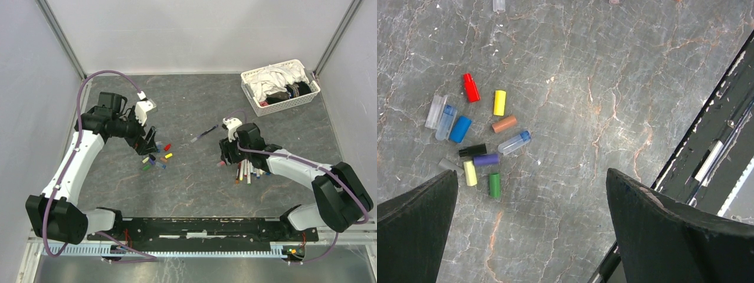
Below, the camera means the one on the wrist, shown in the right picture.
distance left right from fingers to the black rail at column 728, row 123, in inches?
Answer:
11.8 in to the right
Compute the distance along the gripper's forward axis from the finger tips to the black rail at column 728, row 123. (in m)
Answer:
roughly 0.184 m
